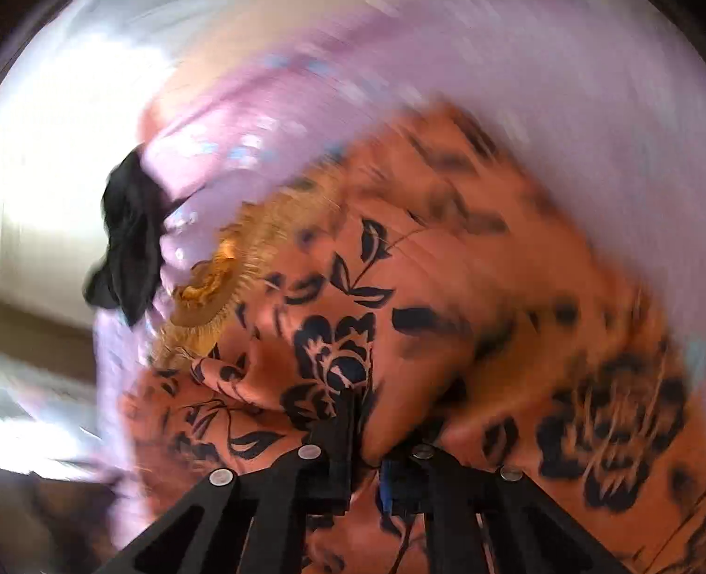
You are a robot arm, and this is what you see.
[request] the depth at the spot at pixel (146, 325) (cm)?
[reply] 35.3
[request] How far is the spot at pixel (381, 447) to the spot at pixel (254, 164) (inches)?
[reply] 13.2
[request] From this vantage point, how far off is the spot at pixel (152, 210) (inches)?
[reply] 16.1
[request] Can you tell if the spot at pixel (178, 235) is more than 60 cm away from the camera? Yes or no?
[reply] No
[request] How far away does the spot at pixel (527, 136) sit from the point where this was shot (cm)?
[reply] 13.6
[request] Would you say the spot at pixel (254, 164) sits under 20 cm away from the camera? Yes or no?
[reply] No
